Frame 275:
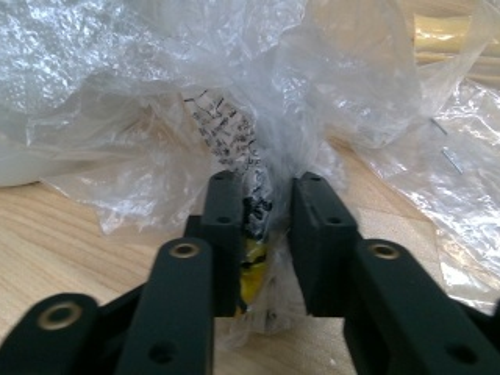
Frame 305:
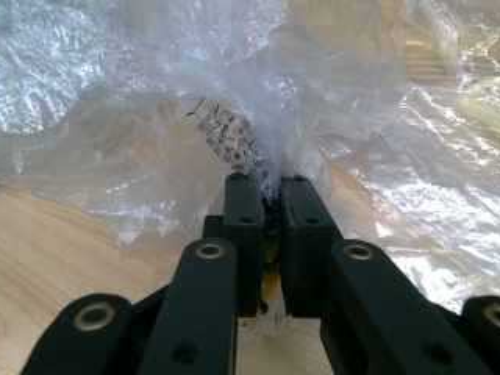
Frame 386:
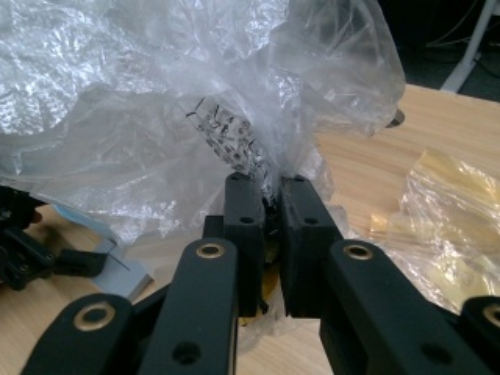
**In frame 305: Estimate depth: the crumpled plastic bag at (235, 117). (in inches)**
4.1 inches

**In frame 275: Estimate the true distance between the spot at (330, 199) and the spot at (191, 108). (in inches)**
2.0 inches

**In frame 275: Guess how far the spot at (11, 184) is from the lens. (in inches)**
4.9 inches

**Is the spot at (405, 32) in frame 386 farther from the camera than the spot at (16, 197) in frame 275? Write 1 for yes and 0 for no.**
1

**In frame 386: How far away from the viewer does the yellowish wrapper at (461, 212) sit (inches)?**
12.8 inches

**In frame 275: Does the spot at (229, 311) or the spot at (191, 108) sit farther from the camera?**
the spot at (191, 108)

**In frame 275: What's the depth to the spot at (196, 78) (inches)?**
4.2 inches

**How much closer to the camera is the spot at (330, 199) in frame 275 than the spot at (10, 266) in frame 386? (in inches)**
6.2 inches

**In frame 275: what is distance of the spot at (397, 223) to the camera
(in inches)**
4.9 inches

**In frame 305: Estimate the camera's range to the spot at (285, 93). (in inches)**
4.6 inches

